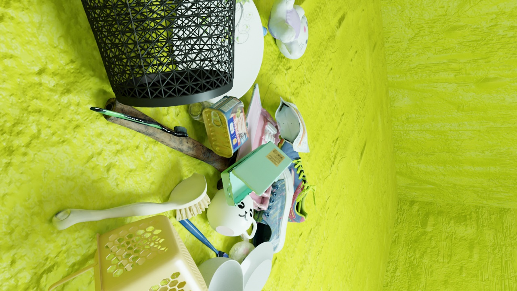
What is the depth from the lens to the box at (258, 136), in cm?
81.9
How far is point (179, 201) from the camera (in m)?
0.52
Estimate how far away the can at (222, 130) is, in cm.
67.1
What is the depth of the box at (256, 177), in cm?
70.9
